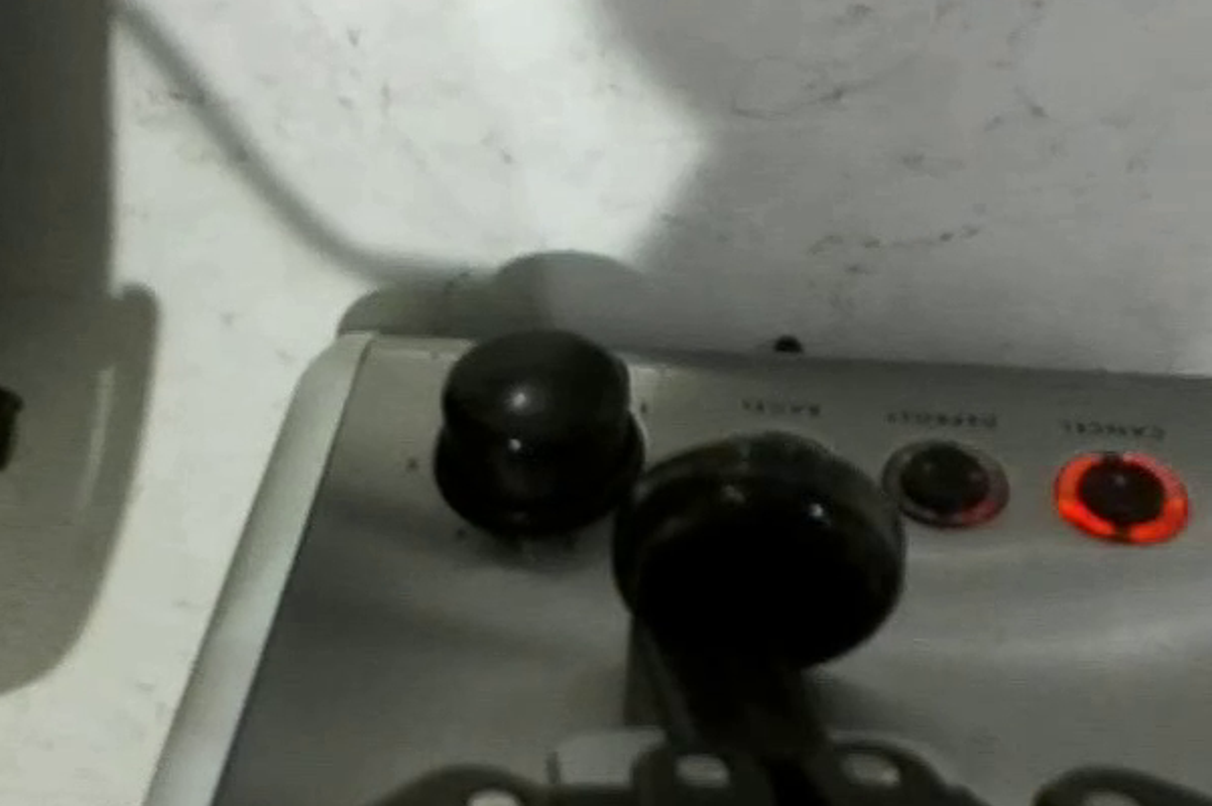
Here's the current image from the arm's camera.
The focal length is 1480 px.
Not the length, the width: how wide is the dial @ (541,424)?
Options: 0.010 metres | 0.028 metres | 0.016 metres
0.028 metres
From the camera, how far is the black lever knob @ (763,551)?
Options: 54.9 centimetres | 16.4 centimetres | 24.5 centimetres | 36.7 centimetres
16.4 centimetres
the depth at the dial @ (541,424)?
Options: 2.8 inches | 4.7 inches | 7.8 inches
7.8 inches
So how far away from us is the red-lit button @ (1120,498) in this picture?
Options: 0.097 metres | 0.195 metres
0.195 metres
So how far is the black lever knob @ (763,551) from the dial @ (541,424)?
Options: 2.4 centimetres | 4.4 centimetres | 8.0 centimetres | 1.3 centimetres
4.4 centimetres
